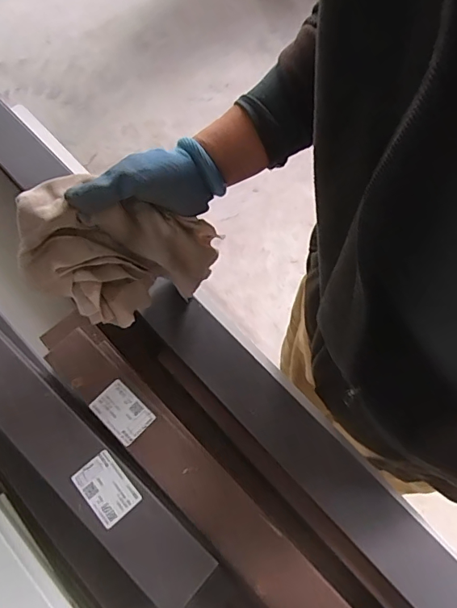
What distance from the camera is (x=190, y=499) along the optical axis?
431 mm

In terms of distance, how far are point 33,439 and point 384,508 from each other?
0.359 m

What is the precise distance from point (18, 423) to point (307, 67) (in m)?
0.439

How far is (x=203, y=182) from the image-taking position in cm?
42.4

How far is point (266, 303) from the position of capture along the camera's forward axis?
1471 mm

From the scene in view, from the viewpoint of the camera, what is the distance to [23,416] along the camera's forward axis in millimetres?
462

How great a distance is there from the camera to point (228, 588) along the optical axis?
0.433m

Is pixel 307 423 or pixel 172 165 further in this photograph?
pixel 307 423

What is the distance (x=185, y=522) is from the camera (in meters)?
0.421

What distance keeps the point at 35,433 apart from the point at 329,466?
1.010 ft

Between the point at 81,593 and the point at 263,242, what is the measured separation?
1305 millimetres

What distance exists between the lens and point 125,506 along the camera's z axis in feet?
1.383

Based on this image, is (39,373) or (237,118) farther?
(39,373)

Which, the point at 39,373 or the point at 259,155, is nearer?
the point at 259,155

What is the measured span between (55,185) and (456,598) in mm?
616

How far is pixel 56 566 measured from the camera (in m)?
0.473

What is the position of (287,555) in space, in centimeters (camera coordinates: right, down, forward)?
(5.4, 23.0, 41.1)

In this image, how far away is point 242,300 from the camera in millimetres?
1601

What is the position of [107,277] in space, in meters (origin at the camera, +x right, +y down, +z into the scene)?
(-0.111, -0.024, 0.416)

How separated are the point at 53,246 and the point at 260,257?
1263 millimetres

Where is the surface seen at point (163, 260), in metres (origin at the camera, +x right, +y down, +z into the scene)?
(-0.065, -0.044, 0.452)
